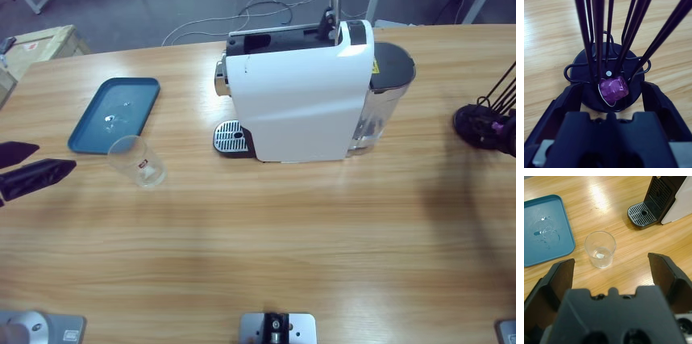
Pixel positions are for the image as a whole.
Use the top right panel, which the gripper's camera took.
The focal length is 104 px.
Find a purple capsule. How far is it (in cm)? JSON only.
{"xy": [613, 89], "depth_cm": 11.4}
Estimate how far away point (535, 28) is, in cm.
16.9
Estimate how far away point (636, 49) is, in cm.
18.0
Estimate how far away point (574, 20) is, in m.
0.181
